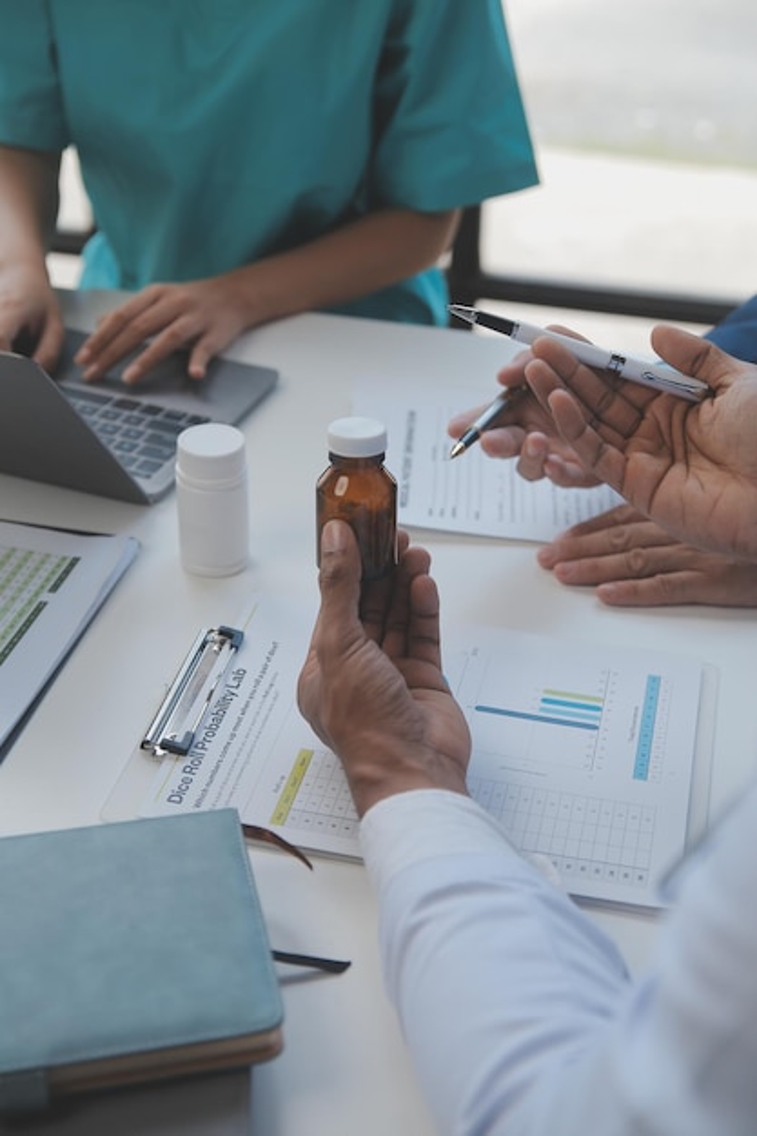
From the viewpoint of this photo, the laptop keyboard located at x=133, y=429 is 49.7 inches away.
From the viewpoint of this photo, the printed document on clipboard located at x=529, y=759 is 39.1 inches away.
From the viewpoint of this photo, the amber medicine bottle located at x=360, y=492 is 41.8 inches away.
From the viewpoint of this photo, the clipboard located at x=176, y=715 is 39.9 inches away.
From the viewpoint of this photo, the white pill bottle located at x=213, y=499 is 43.6 inches away.
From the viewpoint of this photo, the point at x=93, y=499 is 47.2 inches away.
